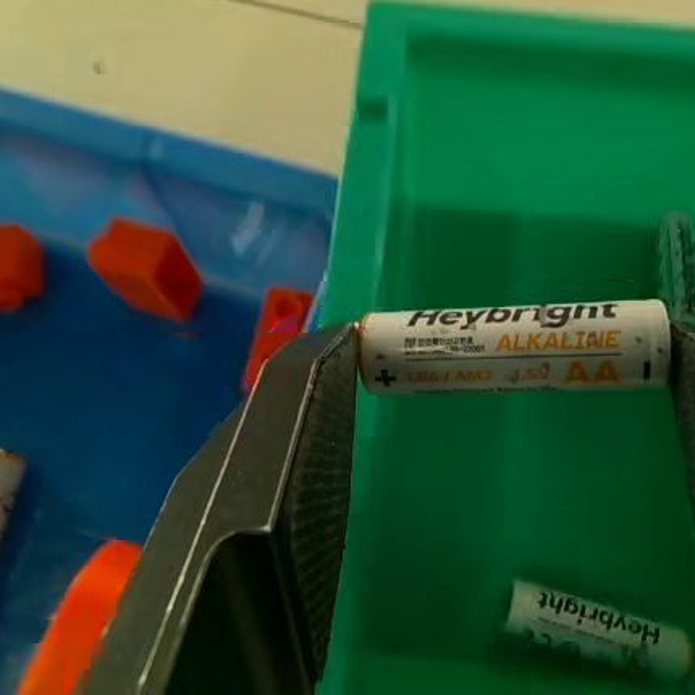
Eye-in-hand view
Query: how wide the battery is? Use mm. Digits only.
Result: 13
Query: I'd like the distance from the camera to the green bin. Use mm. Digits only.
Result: 210
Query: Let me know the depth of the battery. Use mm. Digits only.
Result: 97
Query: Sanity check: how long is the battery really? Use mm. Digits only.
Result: 46
